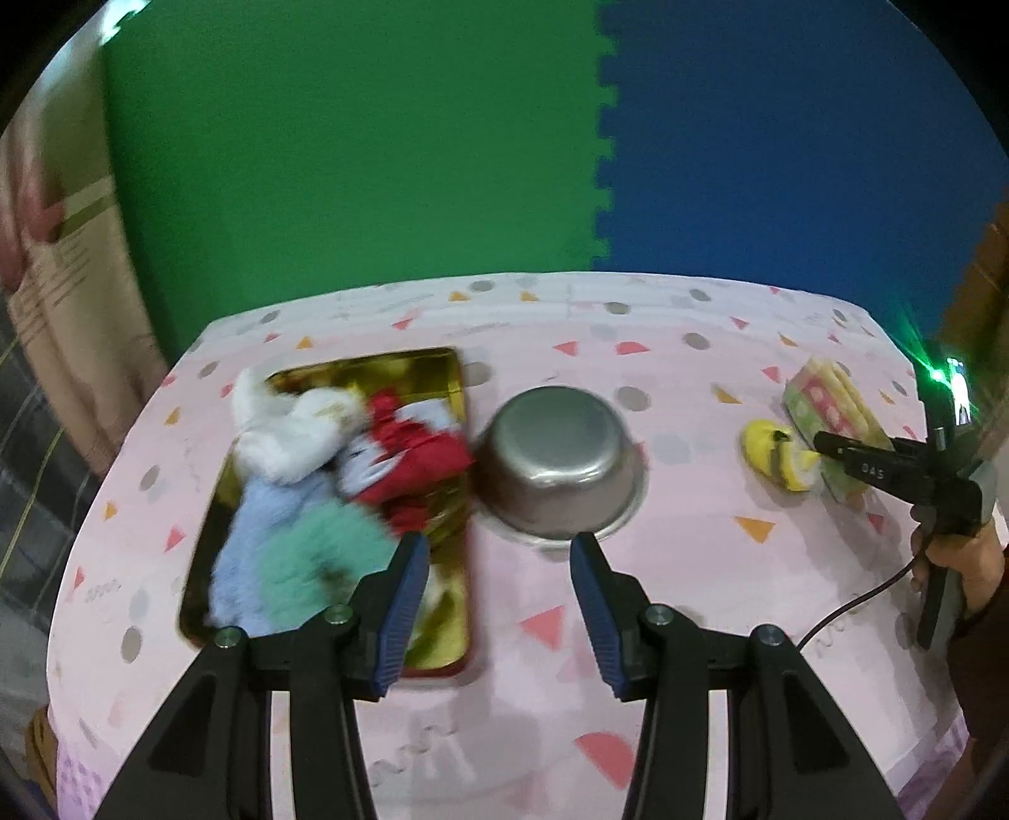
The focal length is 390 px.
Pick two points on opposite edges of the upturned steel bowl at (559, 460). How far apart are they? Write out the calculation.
Real size ≈ 10.7 cm
Opposite edges: (559, 385), (559, 540)
Apparent size = 540 - 385 = 155 px
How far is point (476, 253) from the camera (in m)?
0.485
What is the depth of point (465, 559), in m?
0.179
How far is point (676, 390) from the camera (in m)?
0.327
